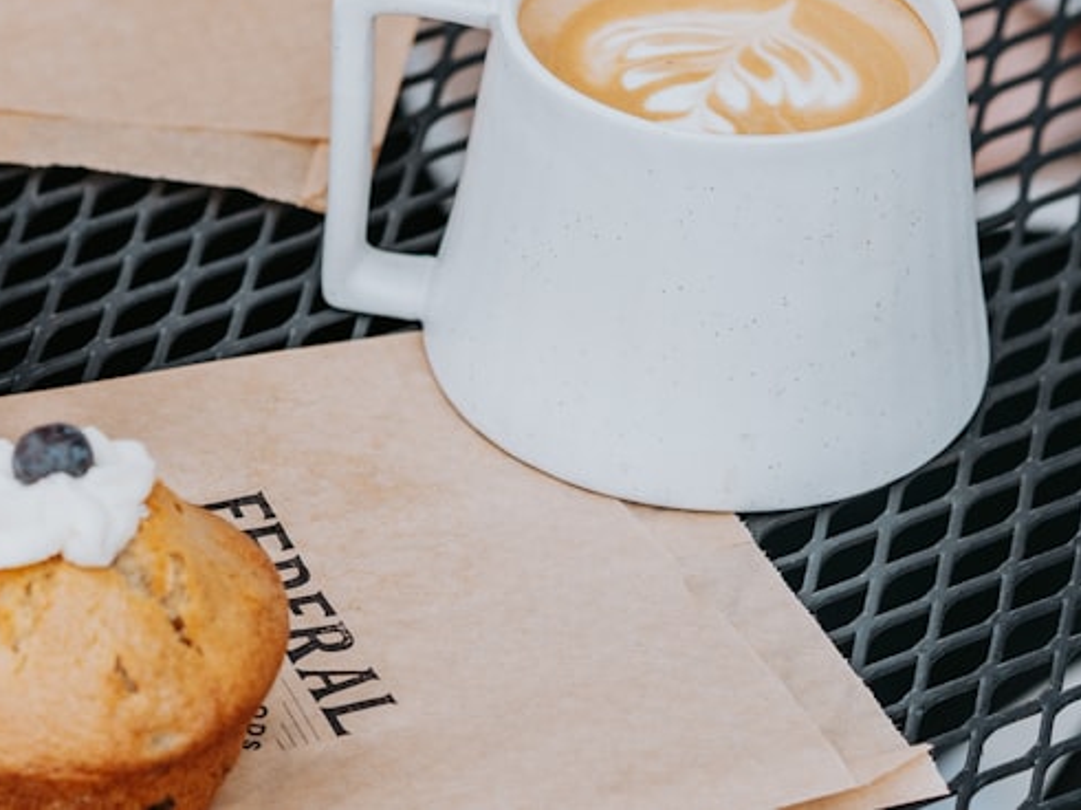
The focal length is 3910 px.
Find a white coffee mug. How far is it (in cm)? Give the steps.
Location: (679, 245)
Endpoints: (335, 100), (983, 377)
Span in pixels = sqrt((983 - 335)**2 + (377 - 100)**2) = 705 px
Physical span ~ 11.8 cm
Depth = focal length * physical span / span in pixels = 3910 * 11.8 / 705 = 65.4 cm
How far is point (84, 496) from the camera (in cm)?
59.5
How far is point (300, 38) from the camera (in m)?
0.788
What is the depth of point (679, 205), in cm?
63.9
